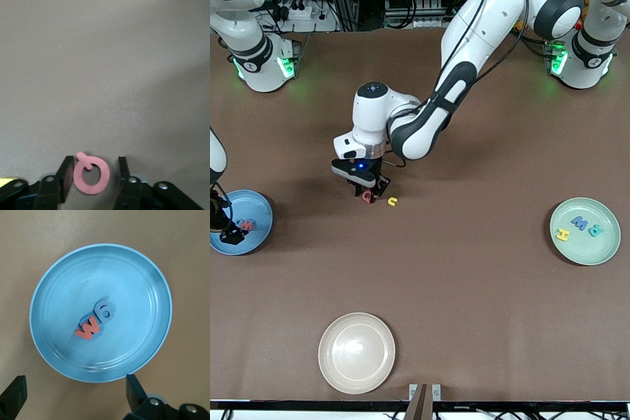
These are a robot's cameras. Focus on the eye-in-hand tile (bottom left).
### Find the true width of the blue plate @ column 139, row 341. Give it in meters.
0.194 meters.

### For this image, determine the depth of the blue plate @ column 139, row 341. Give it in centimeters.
26.8 centimeters.

